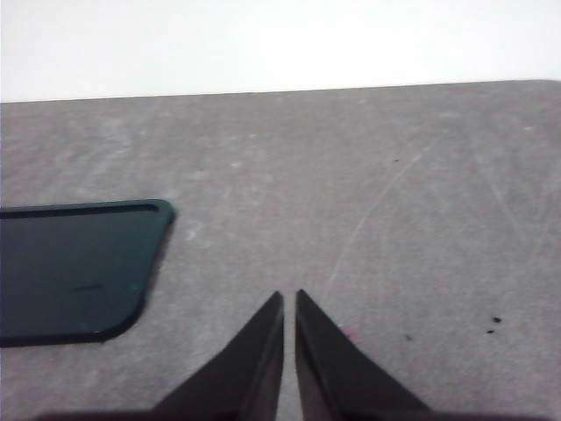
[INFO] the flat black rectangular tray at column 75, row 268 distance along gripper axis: 17.0 centimeters.
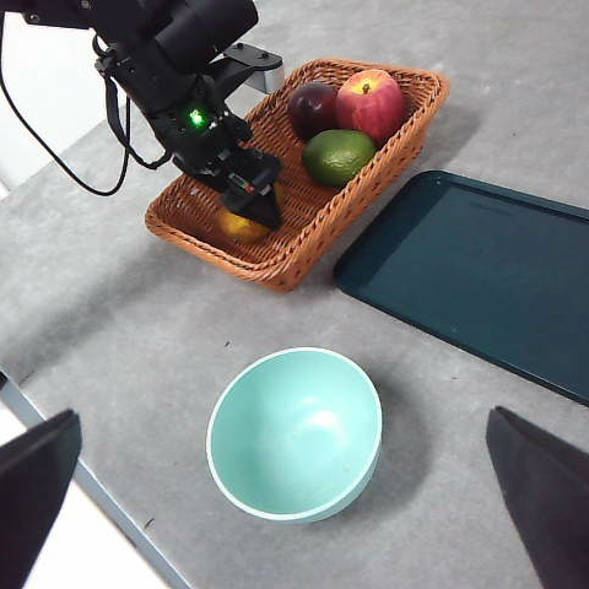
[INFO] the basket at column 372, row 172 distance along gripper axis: 38.8 centimeters.
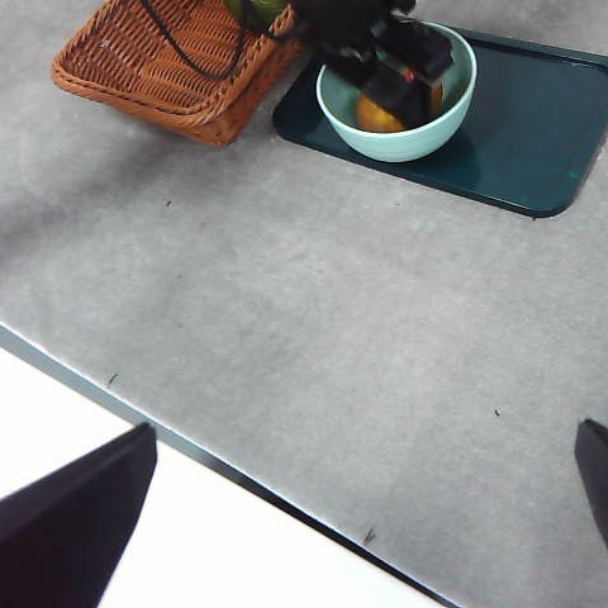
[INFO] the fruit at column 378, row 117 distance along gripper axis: 34.7 centimeters.
